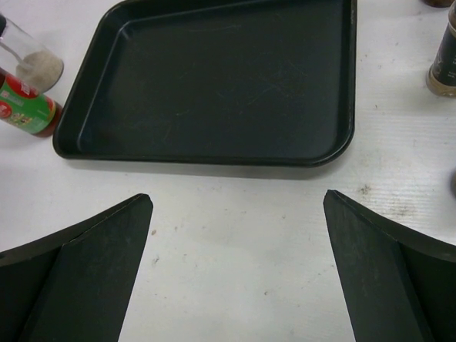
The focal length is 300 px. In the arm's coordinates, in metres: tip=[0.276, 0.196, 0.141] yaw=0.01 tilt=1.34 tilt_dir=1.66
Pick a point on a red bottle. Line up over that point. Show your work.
Red bottle: at (25, 108)
Going straight down, the gripper lands at: (288, 243)
Offset right in the image ≈ -0.291 m
Offset up in the image ≈ 0.166 m
Image right, in the arm's axes = (cos(yaw), sin(yaw)) = (cos(0.01), sin(0.01)) = (1.000, 0.010)
Image up, in the arm's axes = (-sin(yaw), cos(yaw)) = (-0.010, 1.000)
Move = offset right * image right + offset up * image up = -0.291 * (1.000, 0.010) + 0.166 * (-0.010, 1.000) = (-0.293, 0.163) m
New position = tip + move = (0.276, 0.196) + (-0.293, 0.163) = (-0.017, 0.359) m
Distance to move = sqrt((-0.293)^2 + 0.163^2) = 0.335 m
Lined up before moving (within 0.02 m)? 0.335 >= 0.02, so no
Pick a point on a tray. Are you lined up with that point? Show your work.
Tray: at (233, 72)
Going straight down, the gripper lands at: (288, 243)
Offset right in the image ≈ -0.047 m
Offset up in the image ≈ 0.189 m
Image right, in the arm's axes = (cos(yaw), sin(yaw)) = (cos(0.01), sin(0.01)) = (1.000, 0.010)
Image up, in the arm's axes = (-sin(yaw), cos(yaw)) = (-0.010, 1.000)
Move = offset right * image right + offset up * image up = -0.047 * (1.000, 0.010) + 0.189 * (-0.010, 1.000) = (-0.049, 0.189) m
New position = tip + move = (0.276, 0.196) + (-0.049, 0.189) = (0.227, 0.385) m
Distance to move = sqrt((-0.049)^2 + 0.189^2) = 0.195 m
Lined up (within 0.02 m)? 0.195 >= 0.02, so no
